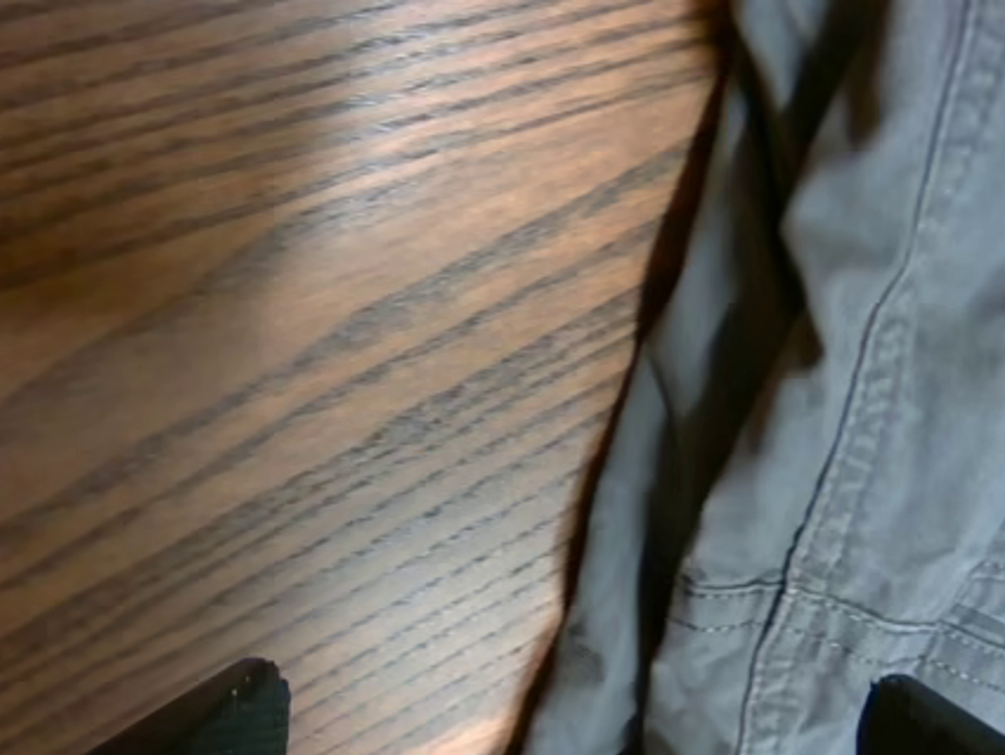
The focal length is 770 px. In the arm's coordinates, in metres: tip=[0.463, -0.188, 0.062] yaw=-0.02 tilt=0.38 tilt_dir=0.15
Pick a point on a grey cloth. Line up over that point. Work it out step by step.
Grey cloth: pixel (968, 469)
Going straight down, the gripper lands at: (452, 475)
Offset right in the image ≈ 0.096 m
Offset up in the image ≈ 0.002 m
Image right, in the arm's axes = (cos(yaw), sin(yaw)) = (cos(-0.02), sin(-0.02)) = (1.000, -0.020)
Image up, in the arm's axes = (-sin(yaw), cos(yaw)) = (0.020, 1.000)
Move = offset right · image right + offset up · image up = 0.096 · (1.000, -0.020) + 0.002 · (0.020, 1.000) = (0.096, 0.000) m
Goal = tip + move = (0.463, -0.188) + (0.096, 0.000) = (0.559, -0.188) m
Distance to move = √(0.096² + 0.000²) = 0.096 m
Lined up already (within 0.02 m)? 0.096 ≥ 0.02, so no
